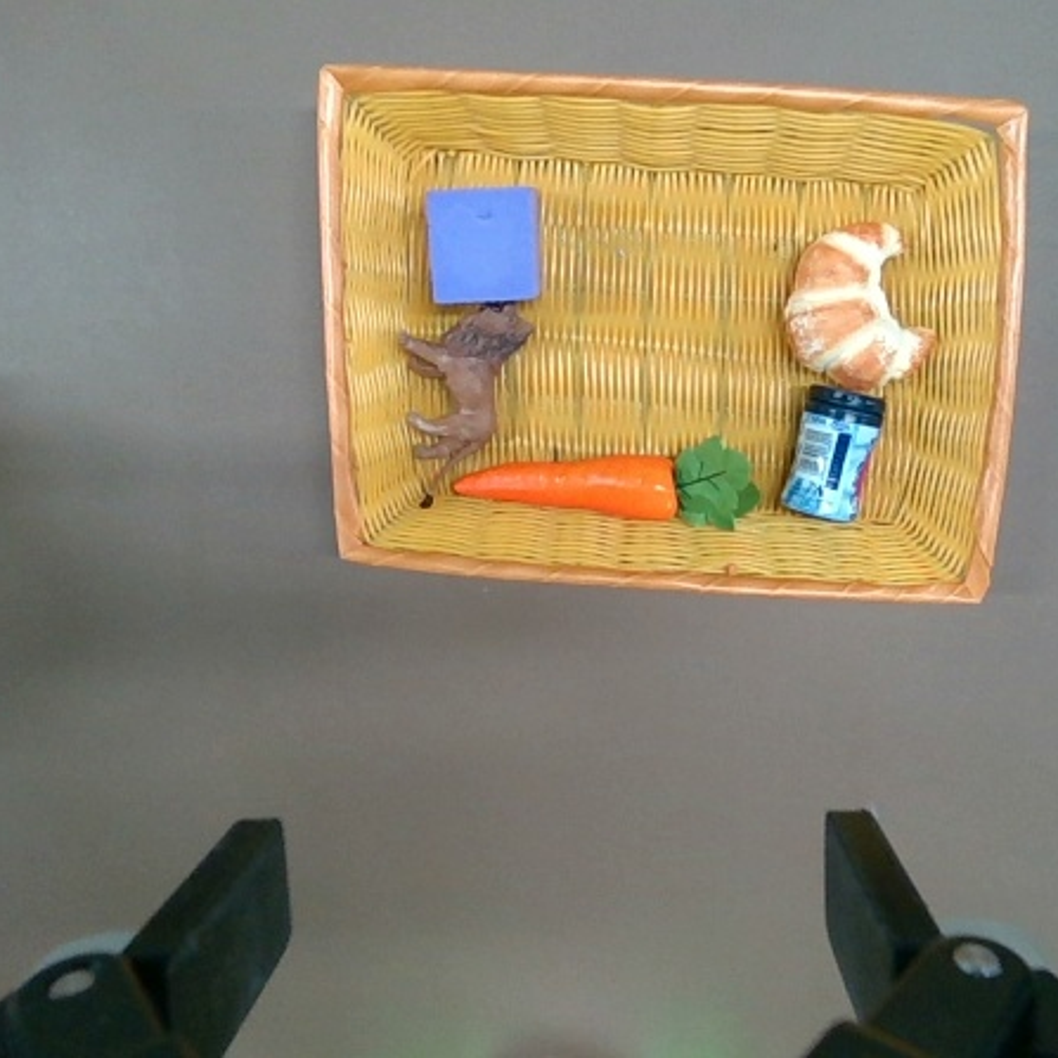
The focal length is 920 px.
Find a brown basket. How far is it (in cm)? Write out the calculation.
Pixel: (687, 192)
Edge pixels: (327, 317), (1015, 352)
Size in the image = sqrt((1015 - 327)^2 + (352 - 317)^2) = 689 px
Real size ≈ 39.1 cm
Distance = focal length * real size / size in the image = 920 * 39.1 / 689 = 52.2 cm
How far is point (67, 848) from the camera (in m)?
0.643
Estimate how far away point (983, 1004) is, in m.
0.096
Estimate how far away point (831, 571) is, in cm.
55.2
